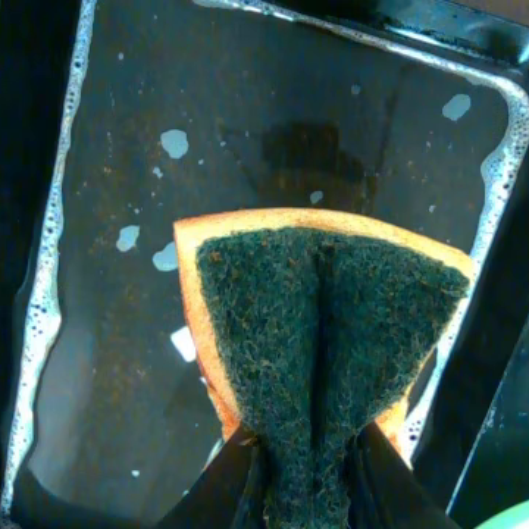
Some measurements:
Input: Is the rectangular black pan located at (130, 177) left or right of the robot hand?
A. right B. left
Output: B. left
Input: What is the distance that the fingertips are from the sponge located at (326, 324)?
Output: 2.4cm
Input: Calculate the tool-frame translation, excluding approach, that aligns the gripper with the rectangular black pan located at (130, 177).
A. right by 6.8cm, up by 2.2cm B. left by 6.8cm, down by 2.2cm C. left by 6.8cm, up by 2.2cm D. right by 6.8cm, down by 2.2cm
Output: C. left by 6.8cm, up by 2.2cm
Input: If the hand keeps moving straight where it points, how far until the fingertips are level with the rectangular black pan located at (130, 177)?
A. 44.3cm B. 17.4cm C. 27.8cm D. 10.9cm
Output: D. 10.9cm
